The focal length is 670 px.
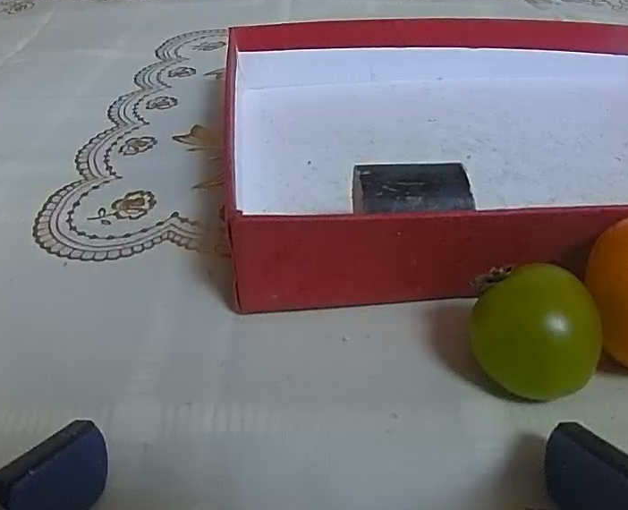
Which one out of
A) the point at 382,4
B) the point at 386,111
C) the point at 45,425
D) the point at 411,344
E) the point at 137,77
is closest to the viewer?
the point at 45,425

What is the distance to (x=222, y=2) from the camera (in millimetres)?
512

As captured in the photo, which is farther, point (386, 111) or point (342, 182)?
point (386, 111)

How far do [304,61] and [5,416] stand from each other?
23.5 cm

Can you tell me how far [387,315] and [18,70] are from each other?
33.0cm

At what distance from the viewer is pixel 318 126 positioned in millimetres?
298

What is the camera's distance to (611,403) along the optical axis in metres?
0.16

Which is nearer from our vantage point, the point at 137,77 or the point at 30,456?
the point at 30,456

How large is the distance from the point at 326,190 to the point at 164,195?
0.209ft

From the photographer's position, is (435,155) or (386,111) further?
(386,111)

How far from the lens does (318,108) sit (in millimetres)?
315

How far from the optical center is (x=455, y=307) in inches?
7.75

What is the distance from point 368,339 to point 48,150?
19.3cm

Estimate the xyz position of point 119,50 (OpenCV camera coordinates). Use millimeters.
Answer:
(-132, -138, 424)

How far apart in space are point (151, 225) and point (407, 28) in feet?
0.59

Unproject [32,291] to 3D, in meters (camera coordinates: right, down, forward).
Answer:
(-0.093, 0.012, 0.207)

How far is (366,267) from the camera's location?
187mm

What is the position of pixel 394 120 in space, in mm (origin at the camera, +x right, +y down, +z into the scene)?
(37, -62, 301)

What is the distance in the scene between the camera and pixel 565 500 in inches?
4.83

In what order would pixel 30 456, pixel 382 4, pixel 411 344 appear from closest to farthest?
pixel 30 456 → pixel 411 344 → pixel 382 4

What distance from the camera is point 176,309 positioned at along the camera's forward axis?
0.20m

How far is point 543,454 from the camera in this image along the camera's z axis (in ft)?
0.49

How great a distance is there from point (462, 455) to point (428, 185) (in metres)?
0.08
